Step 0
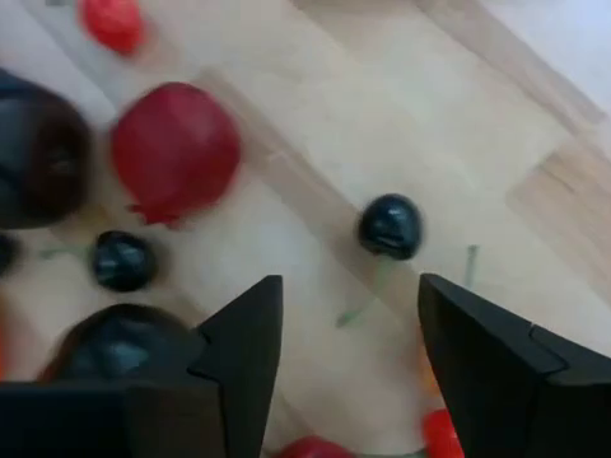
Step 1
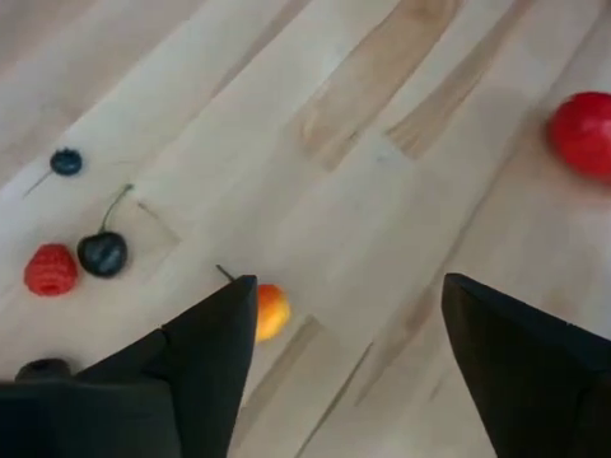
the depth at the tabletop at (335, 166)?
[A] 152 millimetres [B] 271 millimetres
[B]
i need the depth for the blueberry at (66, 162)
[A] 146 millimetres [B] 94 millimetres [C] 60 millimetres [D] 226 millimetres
[D]
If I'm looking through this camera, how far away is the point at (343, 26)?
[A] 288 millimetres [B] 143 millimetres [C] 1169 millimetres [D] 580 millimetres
[A]
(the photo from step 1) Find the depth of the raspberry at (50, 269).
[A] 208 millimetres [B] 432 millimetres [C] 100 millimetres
[A]
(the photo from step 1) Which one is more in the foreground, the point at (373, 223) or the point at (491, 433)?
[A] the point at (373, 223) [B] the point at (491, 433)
[B]
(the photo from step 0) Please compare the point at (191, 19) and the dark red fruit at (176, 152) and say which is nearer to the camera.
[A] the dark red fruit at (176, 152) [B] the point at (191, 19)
[A]
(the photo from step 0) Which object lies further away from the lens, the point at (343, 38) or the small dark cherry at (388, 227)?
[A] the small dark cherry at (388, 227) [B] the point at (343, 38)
[B]
